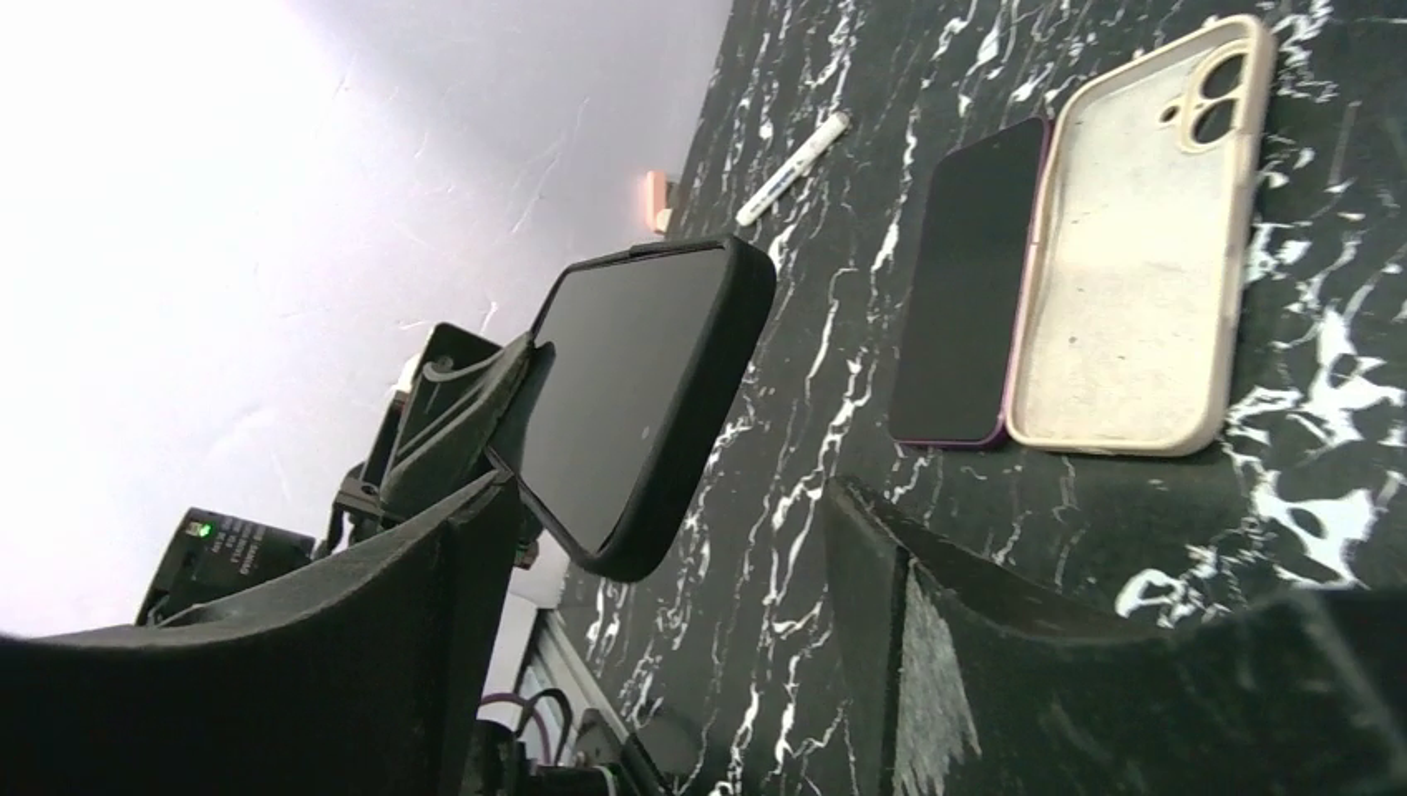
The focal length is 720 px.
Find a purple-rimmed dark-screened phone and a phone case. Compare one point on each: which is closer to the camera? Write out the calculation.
Purple-rimmed dark-screened phone: at (979, 203), depth ≈ 32.4 cm
Phone case: at (1130, 291), depth ≈ 25.3 cm
Depths: 25.3 < 32.4
Answer: phone case
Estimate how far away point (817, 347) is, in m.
0.430
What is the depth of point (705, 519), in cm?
49.7
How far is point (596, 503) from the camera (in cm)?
14.7
